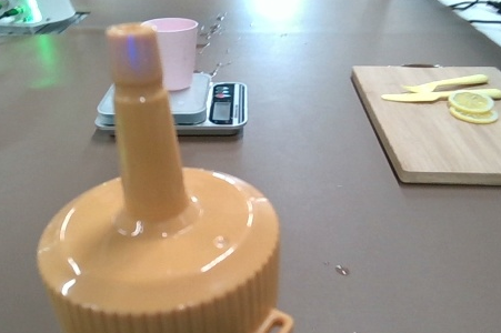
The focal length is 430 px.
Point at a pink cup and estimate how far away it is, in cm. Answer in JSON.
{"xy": [177, 32], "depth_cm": 54.4}
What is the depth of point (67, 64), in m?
0.809
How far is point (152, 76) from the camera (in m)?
0.072
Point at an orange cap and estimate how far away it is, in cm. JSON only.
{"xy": [159, 262], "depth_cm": 7.5}
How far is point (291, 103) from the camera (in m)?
0.651
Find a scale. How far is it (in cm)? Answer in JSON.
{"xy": [209, 108], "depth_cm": 59.4}
